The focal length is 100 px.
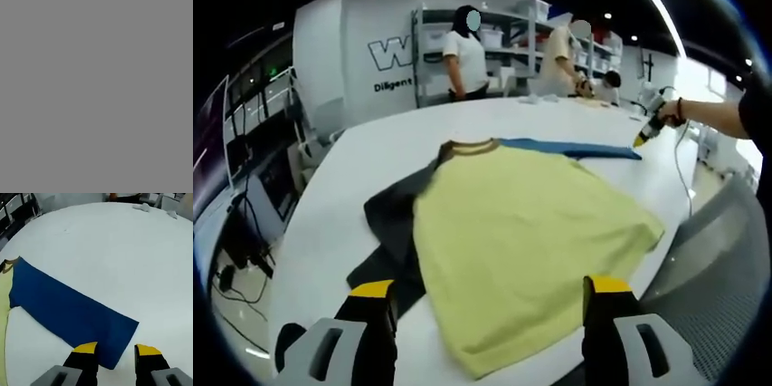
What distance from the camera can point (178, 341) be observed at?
115 millimetres

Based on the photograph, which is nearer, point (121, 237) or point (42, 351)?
point (42, 351)

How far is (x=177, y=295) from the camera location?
159mm

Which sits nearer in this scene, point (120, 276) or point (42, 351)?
point (42, 351)

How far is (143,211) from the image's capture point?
45.6cm

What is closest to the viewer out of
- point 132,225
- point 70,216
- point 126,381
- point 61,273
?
point 126,381

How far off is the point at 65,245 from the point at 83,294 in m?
0.195

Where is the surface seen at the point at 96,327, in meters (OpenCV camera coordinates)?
(-0.001, 0.055, 0.142)

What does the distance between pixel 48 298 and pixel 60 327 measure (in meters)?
0.065

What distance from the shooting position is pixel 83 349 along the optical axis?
0.088 m

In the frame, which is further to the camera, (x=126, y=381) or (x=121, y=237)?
(x=121, y=237)

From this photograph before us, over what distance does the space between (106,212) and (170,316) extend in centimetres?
55.9

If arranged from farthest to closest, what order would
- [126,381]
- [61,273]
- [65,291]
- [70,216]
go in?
1. [70,216]
2. [61,273]
3. [65,291]
4. [126,381]

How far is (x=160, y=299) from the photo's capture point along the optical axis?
0.162 meters

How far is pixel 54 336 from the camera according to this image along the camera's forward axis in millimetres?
153

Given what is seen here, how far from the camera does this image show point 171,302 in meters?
0.155

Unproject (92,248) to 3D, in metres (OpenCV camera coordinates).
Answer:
(-0.015, -0.107, 0.257)

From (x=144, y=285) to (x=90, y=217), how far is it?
0.431m

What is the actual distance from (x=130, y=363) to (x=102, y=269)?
0.599 feet

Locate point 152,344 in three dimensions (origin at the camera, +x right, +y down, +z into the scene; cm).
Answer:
(8.3, 8.5, 12.4)

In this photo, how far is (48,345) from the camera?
0.478 feet

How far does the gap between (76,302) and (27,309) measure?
119 millimetres

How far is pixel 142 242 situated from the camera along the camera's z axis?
0.843ft
